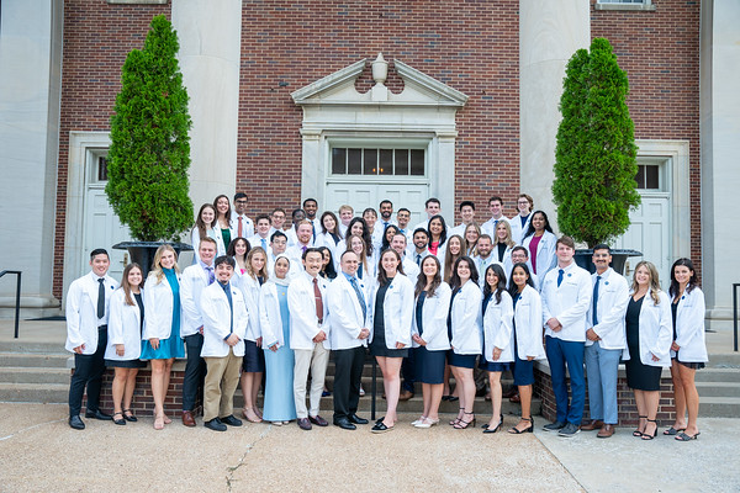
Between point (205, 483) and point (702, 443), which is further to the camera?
point (702, 443)

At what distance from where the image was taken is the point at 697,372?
762cm

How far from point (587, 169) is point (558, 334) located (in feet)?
7.85

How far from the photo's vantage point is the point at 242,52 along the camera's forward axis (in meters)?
11.9

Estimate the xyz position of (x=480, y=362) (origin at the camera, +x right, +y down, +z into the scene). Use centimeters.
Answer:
(116, 122, 674)

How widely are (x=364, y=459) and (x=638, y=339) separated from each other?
2.96 metres

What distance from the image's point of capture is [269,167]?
1172cm

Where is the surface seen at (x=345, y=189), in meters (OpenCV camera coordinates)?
(-0.45, -1.07, 11.95)

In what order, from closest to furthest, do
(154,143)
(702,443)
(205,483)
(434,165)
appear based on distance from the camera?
(205,483) < (702,443) < (154,143) < (434,165)

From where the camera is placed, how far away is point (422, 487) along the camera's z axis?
462cm

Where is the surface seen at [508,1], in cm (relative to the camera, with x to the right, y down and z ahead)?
(261, -461, 1209)

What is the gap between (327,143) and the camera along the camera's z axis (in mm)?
11922

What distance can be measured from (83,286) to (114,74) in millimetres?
7045

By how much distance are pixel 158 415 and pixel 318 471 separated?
7.18 ft

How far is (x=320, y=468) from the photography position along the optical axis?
502cm

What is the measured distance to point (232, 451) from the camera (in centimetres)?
546

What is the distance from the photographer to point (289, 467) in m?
5.03

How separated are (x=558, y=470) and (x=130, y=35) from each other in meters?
10.9

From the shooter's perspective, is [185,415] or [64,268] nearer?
[185,415]

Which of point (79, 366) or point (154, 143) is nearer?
point (79, 366)

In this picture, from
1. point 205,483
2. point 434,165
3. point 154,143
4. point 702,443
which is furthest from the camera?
point 434,165

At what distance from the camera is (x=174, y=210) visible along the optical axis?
7949 mm

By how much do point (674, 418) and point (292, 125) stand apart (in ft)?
26.2
